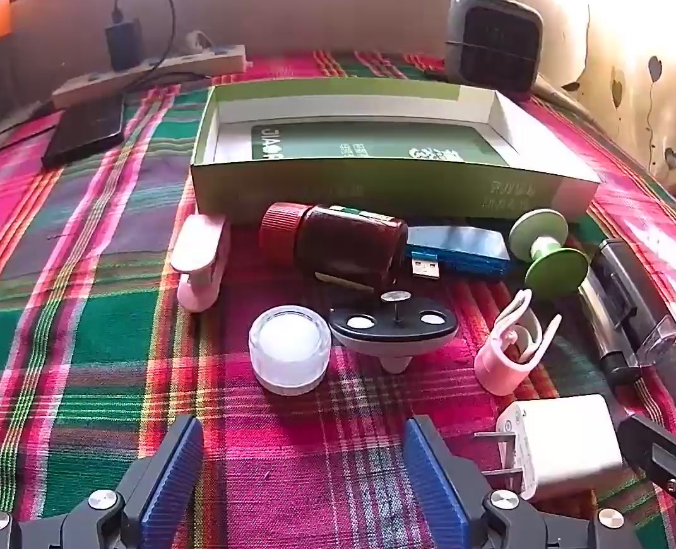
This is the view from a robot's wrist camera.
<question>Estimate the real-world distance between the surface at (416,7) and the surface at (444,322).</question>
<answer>56.7 centimetres</answer>
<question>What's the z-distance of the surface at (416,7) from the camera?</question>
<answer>48.9 centimetres</answer>
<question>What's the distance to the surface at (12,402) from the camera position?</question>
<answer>11.0 centimetres</answer>
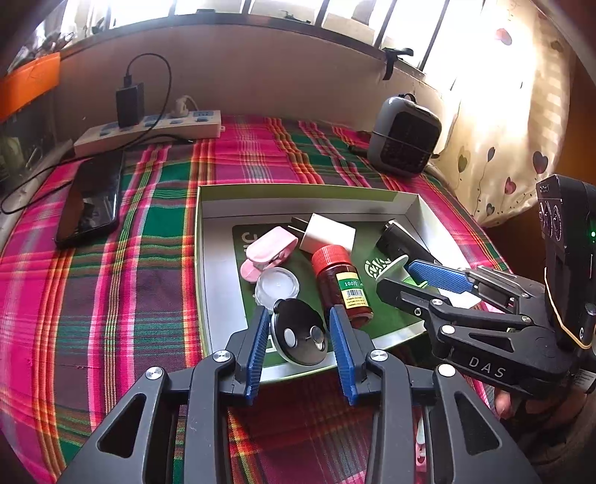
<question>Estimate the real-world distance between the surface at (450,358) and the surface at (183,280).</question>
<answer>16.8 centimetres</answer>
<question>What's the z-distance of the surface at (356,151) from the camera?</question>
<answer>37.0 centimetres</answer>
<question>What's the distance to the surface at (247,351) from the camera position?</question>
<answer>8.0 centimetres</answer>
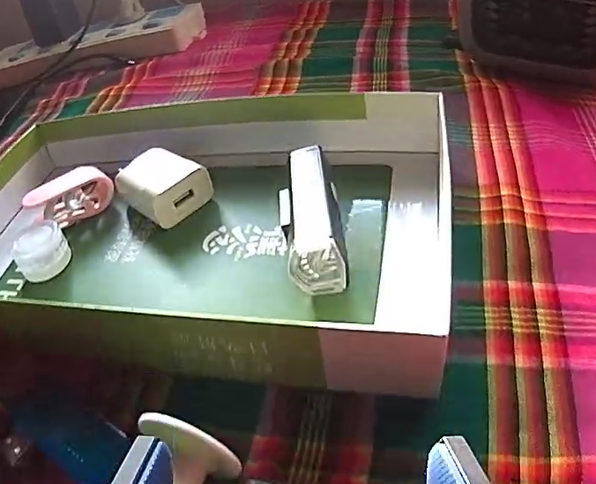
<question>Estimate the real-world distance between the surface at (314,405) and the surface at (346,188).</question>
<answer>11.6 centimetres</answer>
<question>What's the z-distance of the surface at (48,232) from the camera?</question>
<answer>23.9 centimetres</answer>
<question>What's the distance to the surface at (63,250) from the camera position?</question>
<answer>24.2 centimetres</answer>
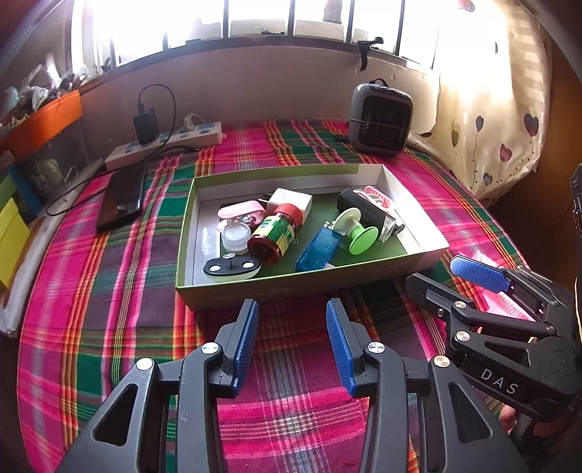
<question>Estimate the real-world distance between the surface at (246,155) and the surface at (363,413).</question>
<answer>36.1 centimetres</answer>
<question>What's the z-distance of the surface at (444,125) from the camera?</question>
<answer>44.7 centimetres</answer>
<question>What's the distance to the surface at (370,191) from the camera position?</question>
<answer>24.1 centimetres</answer>
